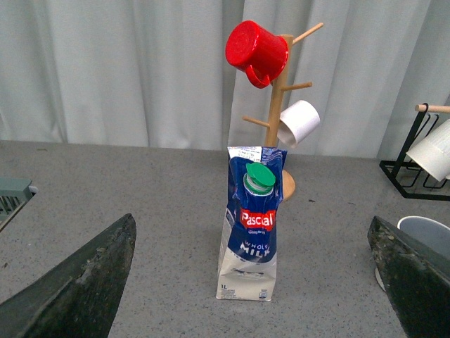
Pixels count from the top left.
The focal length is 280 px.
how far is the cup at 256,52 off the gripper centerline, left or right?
Right 3.6 centimeters.
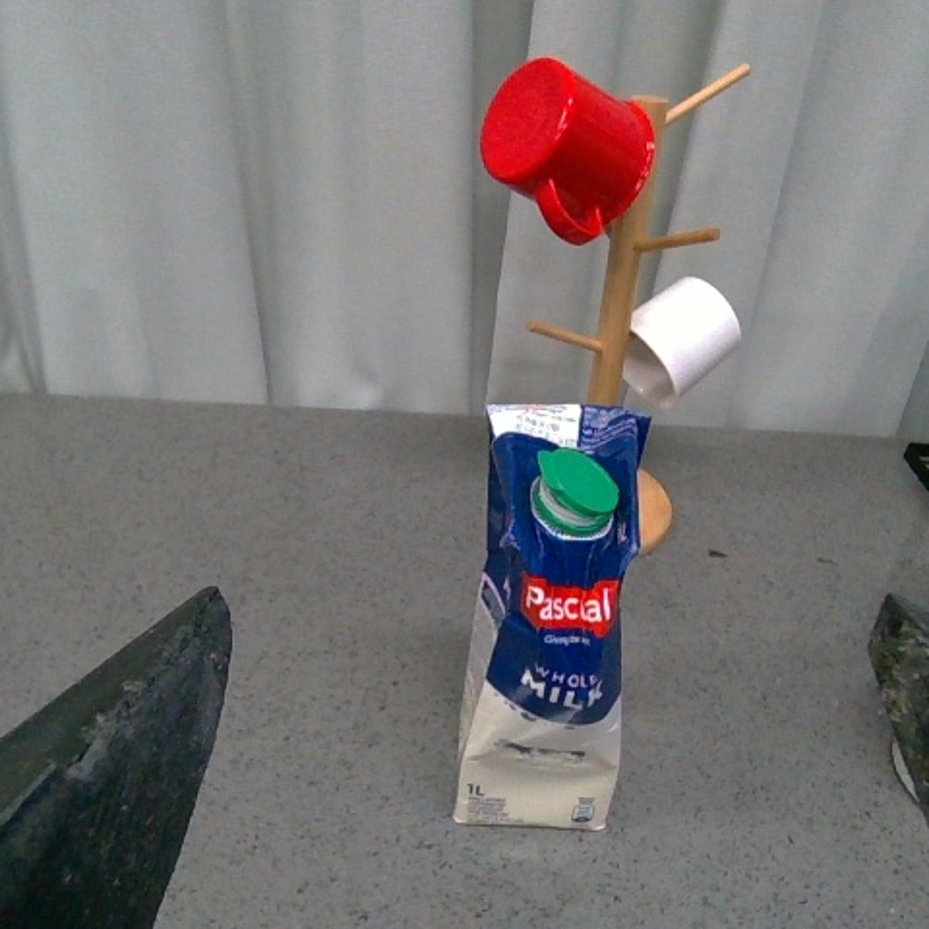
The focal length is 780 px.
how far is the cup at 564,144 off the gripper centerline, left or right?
Right 3.6 centimeters.
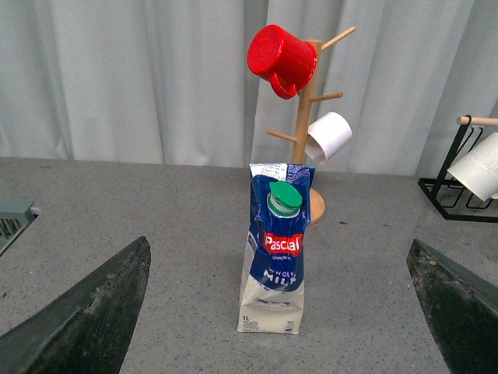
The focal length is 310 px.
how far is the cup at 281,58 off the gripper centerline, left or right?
Right 3.2 centimeters.
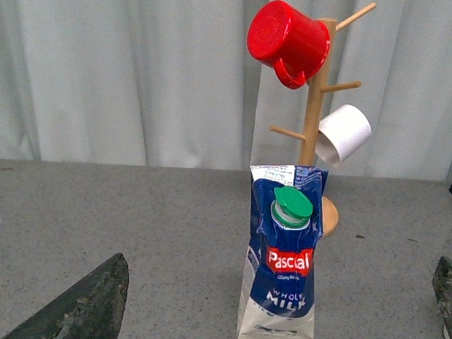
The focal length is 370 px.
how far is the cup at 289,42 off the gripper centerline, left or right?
Right 3.8 centimeters.
